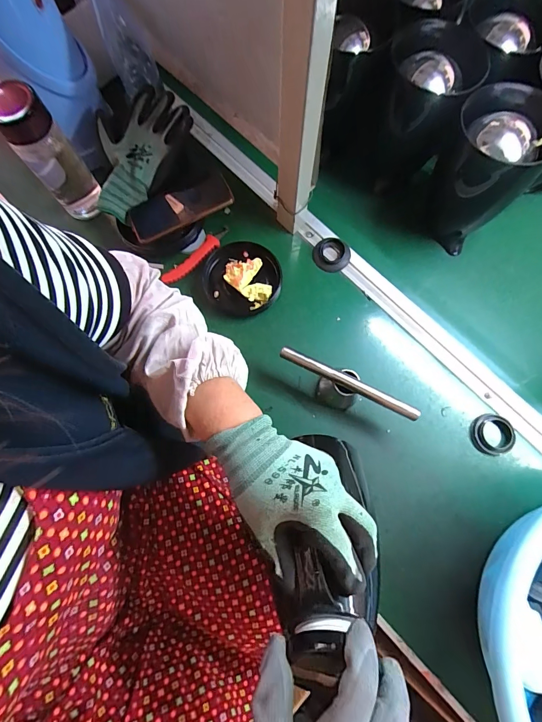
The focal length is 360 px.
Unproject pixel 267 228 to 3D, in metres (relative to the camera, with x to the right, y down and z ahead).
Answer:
(-0.006, -0.216, 0.579)

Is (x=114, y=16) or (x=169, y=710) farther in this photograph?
(x=114, y=16)

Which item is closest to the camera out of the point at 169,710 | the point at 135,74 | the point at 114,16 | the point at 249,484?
the point at 249,484

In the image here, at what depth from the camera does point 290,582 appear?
0.29 metres

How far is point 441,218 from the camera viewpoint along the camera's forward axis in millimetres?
564

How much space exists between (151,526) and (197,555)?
0.197 feet

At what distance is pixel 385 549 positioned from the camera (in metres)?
0.48

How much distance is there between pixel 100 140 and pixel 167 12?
189mm

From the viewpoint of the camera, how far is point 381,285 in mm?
566

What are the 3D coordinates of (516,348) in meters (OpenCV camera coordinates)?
(0.382, -0.020, 0.555)

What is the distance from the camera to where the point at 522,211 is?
0.59 meters

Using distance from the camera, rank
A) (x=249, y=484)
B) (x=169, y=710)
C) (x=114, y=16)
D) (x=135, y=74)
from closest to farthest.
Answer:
(x=249, y=484) < (x=169, y=710) < (x=114, y=16) < (x=135, y=74)

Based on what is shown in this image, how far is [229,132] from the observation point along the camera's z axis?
561mm

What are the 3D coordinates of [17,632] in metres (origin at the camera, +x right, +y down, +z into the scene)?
(-0.159, 0.170, 0.223)

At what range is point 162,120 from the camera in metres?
0.49

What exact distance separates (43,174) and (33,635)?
56.1 cm

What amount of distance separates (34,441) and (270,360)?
358 mm

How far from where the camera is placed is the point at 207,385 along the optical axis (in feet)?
1.07

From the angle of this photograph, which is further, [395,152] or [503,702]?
[395,152]

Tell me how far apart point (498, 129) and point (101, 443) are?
58.1 cm

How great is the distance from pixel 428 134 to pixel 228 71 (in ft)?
1.01

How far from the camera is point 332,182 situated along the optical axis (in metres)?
0.59

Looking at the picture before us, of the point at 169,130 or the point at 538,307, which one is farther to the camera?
the point at 538,307
